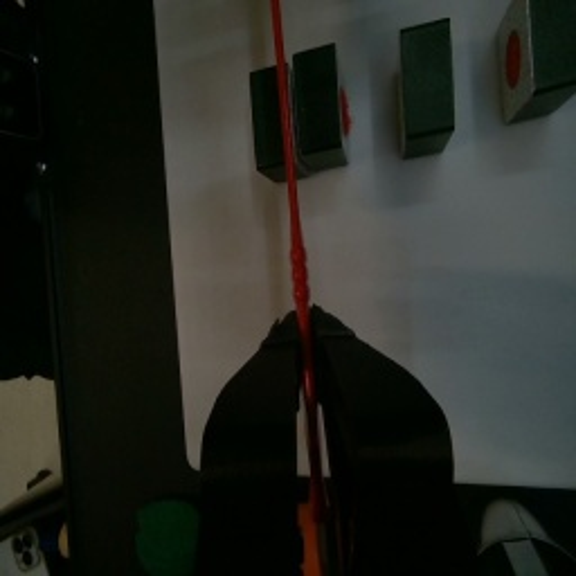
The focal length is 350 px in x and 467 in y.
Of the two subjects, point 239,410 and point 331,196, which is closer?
point 239,410

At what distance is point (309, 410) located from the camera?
11.0 centimetres

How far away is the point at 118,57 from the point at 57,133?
6.3 centimetres

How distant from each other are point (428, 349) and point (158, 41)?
0.713 ft

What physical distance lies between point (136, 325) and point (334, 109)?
0.168 m

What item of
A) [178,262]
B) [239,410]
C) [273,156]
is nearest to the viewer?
[239,410]

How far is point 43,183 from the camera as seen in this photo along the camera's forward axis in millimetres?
252

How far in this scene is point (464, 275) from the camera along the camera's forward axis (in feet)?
0.604

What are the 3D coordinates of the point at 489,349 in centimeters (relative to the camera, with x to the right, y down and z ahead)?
(10.4, 2.4, 18.3)

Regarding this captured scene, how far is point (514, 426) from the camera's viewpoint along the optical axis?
181 mm

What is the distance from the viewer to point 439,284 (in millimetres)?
188

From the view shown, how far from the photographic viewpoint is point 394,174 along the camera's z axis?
0.191 metres

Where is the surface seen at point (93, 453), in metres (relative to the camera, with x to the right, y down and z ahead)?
(-0.143, 0.090, 0.254)

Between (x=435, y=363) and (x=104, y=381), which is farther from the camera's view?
(x=104, y=381)

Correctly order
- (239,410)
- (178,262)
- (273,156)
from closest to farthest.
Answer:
(239,410)
(273,156)
(178,262)

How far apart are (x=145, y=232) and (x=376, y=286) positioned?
15.2cm

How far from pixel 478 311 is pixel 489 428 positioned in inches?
1.85

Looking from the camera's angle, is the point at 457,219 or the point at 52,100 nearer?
the point at 457,219

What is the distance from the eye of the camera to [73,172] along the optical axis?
0.246m

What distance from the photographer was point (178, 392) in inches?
9.15

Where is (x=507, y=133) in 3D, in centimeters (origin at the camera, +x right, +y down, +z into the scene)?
(10.9, -5.8, 17.5)

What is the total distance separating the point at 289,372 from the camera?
0.093 m

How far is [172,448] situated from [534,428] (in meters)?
0.215
